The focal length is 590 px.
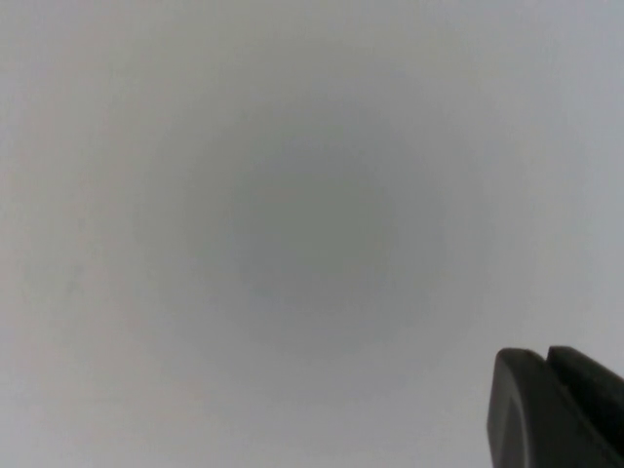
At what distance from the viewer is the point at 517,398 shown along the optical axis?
0.319ft

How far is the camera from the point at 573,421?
86mm

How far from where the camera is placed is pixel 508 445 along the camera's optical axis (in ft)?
0.341

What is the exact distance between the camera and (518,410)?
0.096 meters

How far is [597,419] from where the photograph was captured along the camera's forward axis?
0.092 metres

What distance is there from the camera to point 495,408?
0.378ft

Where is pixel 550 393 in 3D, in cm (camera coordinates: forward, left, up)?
(9.4, -3.7, -2.4)

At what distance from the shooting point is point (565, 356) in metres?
0.109

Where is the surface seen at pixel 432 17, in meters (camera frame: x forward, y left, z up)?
(0.268, -0.053, 0.101)

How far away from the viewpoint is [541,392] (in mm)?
94

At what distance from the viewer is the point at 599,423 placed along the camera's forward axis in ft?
0.300
